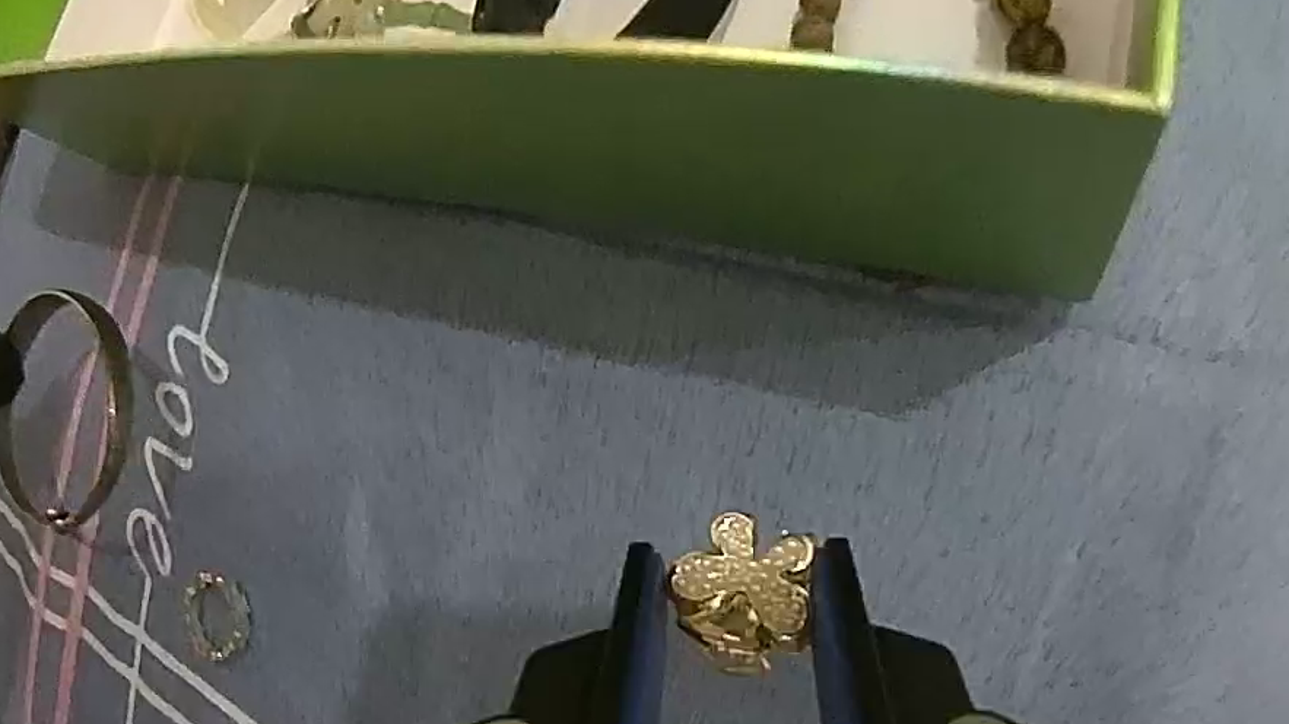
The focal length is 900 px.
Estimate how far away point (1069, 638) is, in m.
0.141
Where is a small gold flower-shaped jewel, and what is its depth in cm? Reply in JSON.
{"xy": [739, 593], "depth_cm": 12.5}
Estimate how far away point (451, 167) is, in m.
0.152
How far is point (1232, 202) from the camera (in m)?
0.148
